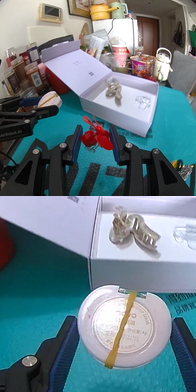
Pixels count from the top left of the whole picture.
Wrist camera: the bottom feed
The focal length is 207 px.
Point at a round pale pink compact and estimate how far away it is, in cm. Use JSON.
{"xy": [123, 338], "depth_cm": 10.1}
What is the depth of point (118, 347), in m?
0.099
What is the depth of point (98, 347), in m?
0.098
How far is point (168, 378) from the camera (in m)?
0.187
